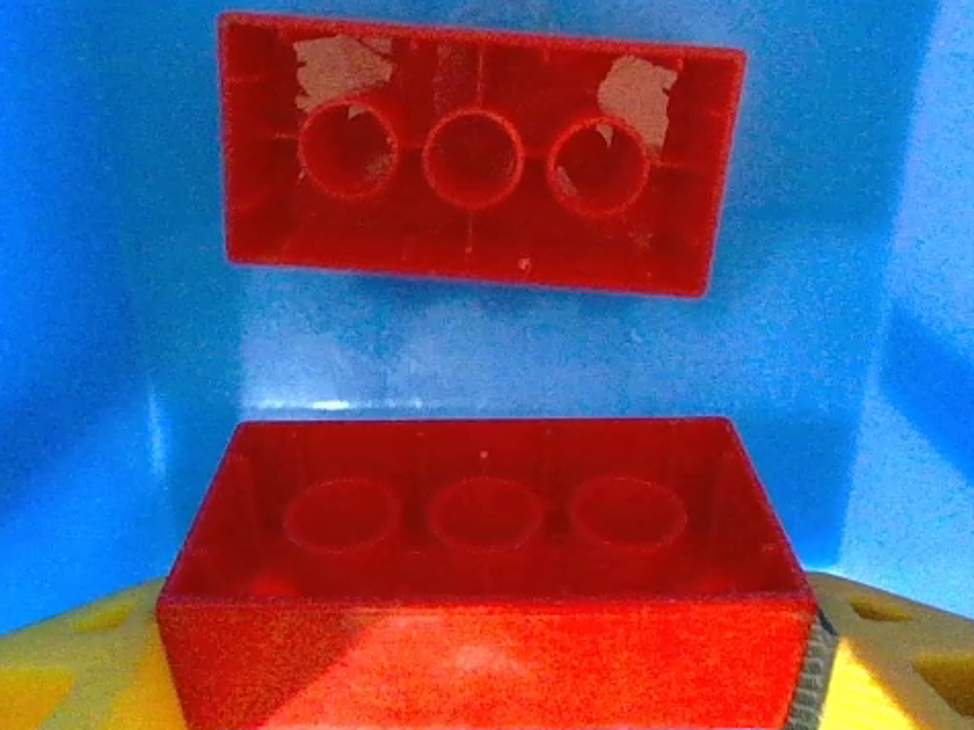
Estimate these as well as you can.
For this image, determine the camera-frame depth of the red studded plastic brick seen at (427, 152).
104 mm
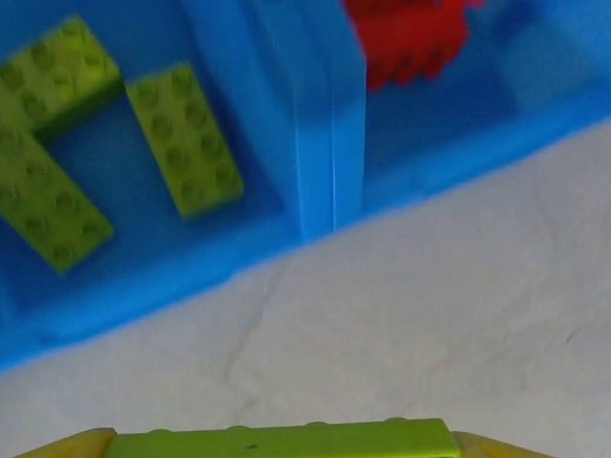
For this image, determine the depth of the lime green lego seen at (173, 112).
207 mm
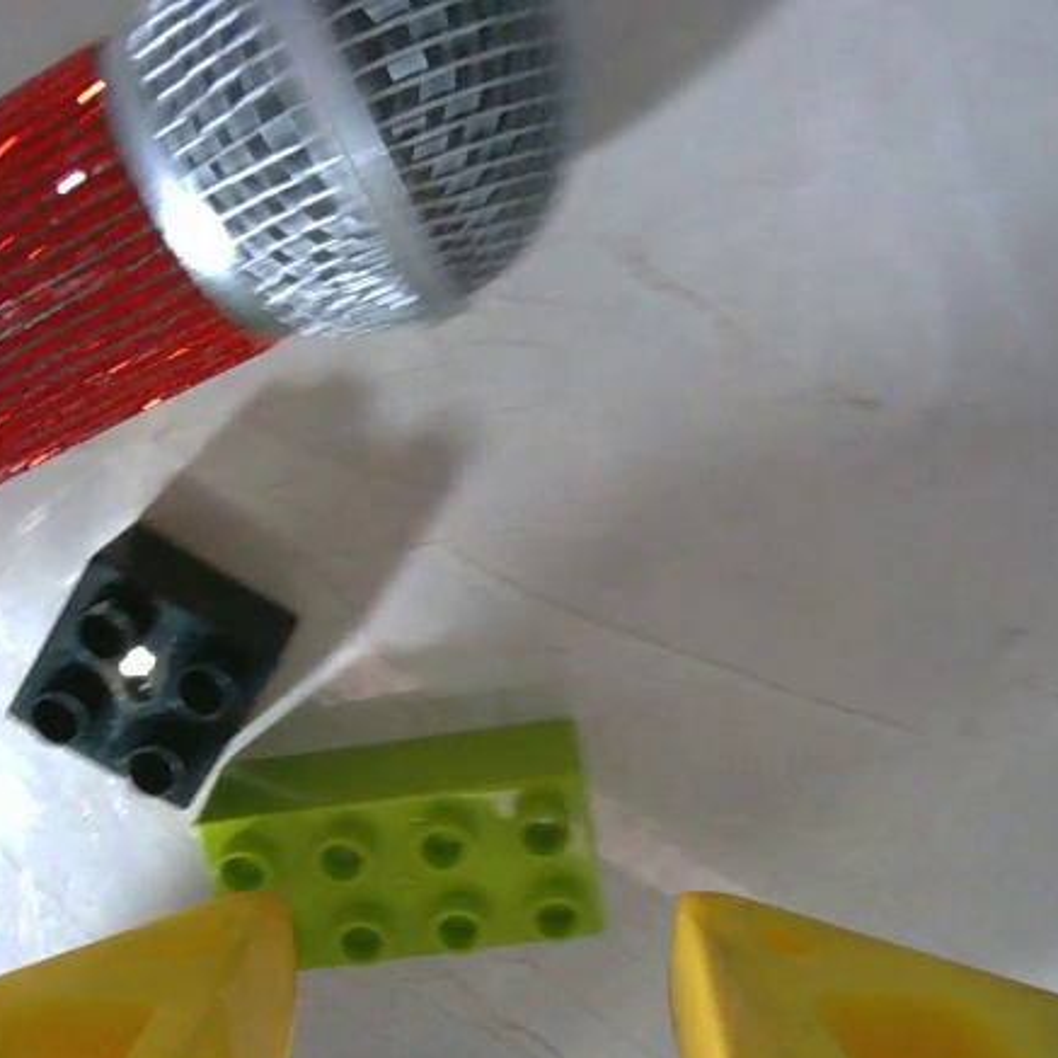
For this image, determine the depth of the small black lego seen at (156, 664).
143 mm
